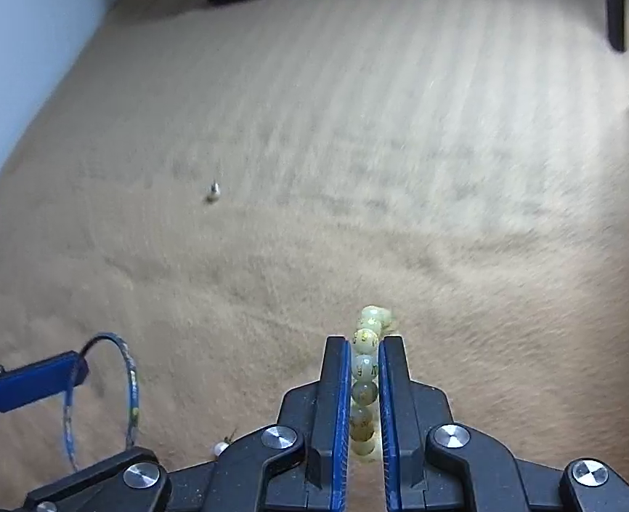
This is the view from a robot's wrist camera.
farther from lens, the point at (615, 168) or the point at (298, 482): the point at (615, 168)
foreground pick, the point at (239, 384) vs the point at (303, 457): the point at (303, 457)
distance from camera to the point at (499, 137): 24.3 cm
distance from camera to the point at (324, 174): 27.5 cm
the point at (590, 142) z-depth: 21.8 cm
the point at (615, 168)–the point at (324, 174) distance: 17.5 cm
